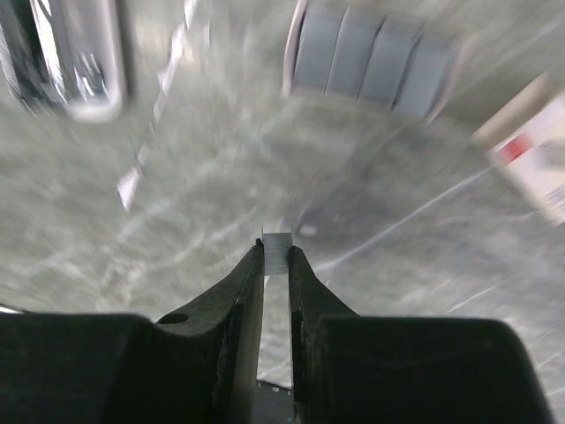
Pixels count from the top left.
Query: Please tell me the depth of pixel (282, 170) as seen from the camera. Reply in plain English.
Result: The estimated depth of pixel (282, 170) from the camera is 155 mm.
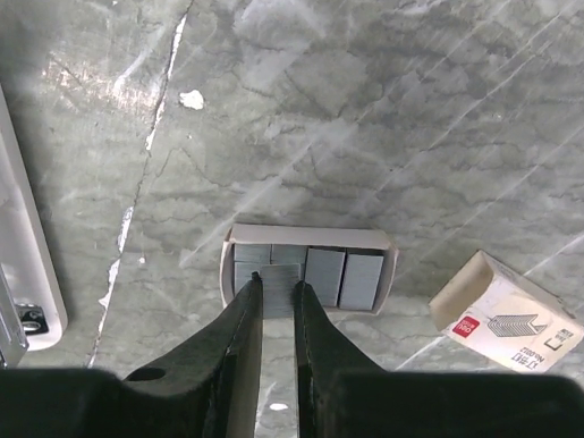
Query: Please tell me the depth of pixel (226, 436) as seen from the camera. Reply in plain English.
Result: The estimated depth of pixel (226, 436) from the camera is 73 mm.
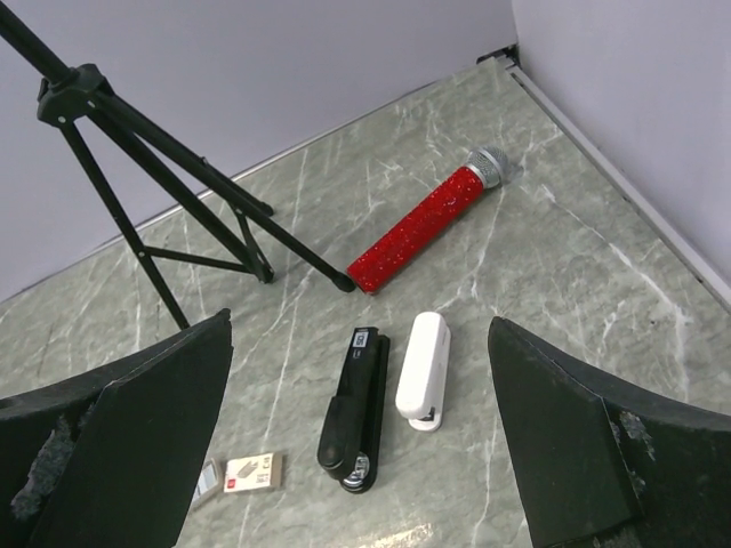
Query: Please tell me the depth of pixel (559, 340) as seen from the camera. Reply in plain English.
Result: The estimated depth of pixel (559, 340) from the camera is 409 mm.
